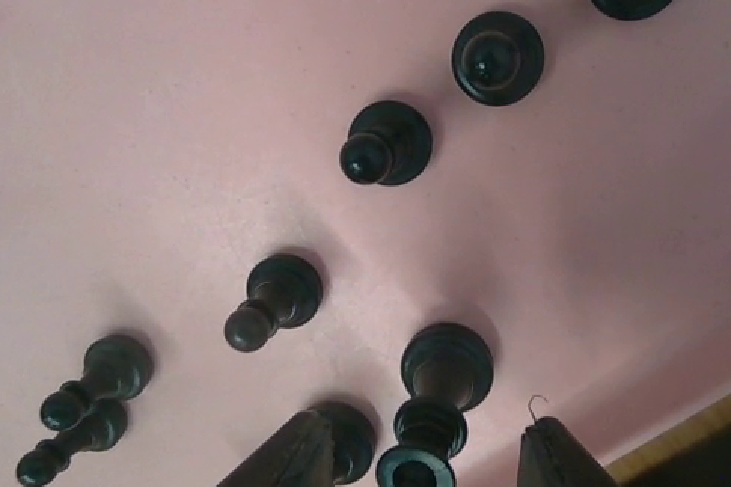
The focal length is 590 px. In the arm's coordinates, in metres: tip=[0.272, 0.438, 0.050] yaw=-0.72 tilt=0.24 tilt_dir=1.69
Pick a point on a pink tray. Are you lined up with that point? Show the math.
Pink tray: at (653, 229)
Spot straight below the gripper: (430, 446)
Offset right in the picture ≈ 0.036 m
Offset up in the picture ≈ 0.030 m
Picture right, in the arm's axes = (cos(yaw), sin(yaw)) = (cos(-0.72), sin(-0.72)) = (0.752, -0.659)
Picture up, in the arm's axes = (-sin(yaw), cos(yaw)) = (0.659, 0.752)
Move = offset right * picture right + offset up * picture up = 0.036 * (0.752, -0.659) + 0.030 * (0.659, 0.752) = (0.047, -0.001) m
Goal = tip + move = (0.272, 0.438) + (0.047, -0.001) = (0.319, 0.437) m
Length of the move = sqrt(0.047^2 + (-0.001)^2) = 0.047 m
Lined up (within 0.02 m)? 0.047 >= 0.02, so no
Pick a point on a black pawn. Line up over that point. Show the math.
Black pawn: at (103, 425)
Spot straight below the gripper: (430, 446)
Offset right in the picture ≈ -0.083 m
Offset up in the picture ≈ -0.024 m (measured in the arm's xy plane; from this camera angle, the point appears above the landing spot)
Picture right, in the arm's axes = (cos(yaw), sin(yaw)) = (cos(-0.72), sin(-0.72)) = (0.752, -0.659)
Picture up, in the arm's axes = (-sin(yaw), cos(yaw)) = (0.659, 0.752)
Move = offset right * picture right + offset up * picture up = -0.083 * (0.752, -0.659) + (-0.024) * (0.659, 0.752) = (-0.078, 0.037) m
Goal = tip + move = (0.272, 0.438) + (-0.078, 0.037) = (0.194, 0.475) m
Length of the move = sqrt((-0.078)^2 + 0.037^2) = 0.086 m
Lined up to begin with (within 0.02 m)? 0.086 >= 0.02, so no
